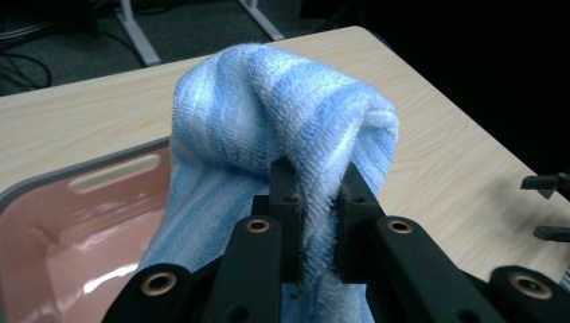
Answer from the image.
towel position in the image: <269, 121>
